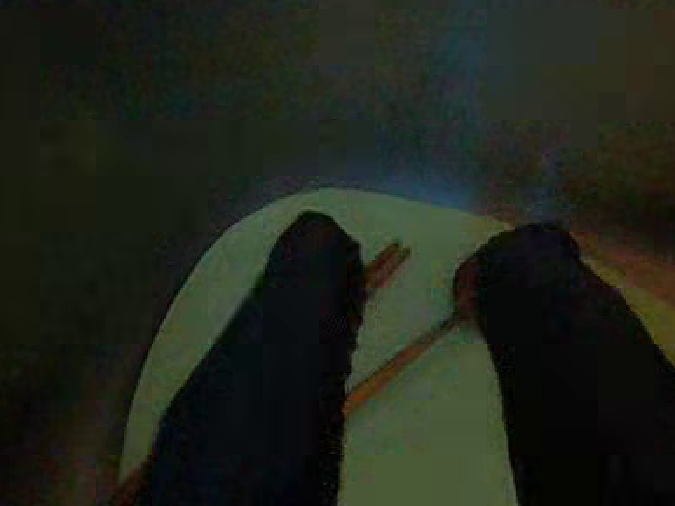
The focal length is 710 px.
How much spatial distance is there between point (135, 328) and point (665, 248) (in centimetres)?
21.7

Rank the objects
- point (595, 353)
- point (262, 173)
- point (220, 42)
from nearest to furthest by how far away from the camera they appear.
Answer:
1. point (595, 353)
2. point (220, 42)
3. point (262, 173)

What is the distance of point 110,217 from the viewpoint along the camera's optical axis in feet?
0.758

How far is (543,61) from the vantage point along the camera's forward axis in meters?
0.247

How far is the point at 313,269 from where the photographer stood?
0.086m

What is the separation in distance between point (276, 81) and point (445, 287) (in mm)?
109

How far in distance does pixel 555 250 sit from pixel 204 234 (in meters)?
0.206

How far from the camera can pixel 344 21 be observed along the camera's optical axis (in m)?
0.247

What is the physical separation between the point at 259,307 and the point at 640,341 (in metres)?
0.041

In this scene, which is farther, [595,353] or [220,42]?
[220,42]

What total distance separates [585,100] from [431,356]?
114 mm

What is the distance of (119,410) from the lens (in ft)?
0.836

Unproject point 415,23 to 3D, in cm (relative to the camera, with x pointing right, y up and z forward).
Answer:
(2.8, 8.3, 24.7)

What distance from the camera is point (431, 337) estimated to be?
0.282 meters

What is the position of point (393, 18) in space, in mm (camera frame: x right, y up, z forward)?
(20, 85, 246)

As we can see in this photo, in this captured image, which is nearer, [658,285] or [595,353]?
[595,353]

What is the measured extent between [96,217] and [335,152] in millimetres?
108

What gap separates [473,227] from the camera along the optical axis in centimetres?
30.7

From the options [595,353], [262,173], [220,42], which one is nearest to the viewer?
[595,353]

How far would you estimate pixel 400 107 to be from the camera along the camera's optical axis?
277mm

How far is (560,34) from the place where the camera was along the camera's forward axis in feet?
0.778

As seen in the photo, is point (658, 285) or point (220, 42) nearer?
point (220, 42)

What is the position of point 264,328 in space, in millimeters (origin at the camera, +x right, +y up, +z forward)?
(-8, -8, 75)
